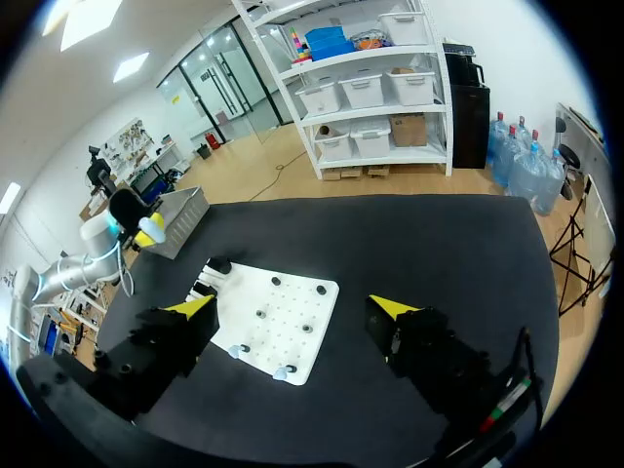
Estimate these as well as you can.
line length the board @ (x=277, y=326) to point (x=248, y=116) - 3.77m
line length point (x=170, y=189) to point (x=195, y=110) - 1.94m
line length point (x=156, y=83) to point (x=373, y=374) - 5.91m
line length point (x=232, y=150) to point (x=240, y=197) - 1.78m
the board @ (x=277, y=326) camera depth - 0.28m
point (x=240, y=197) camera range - 2.16m
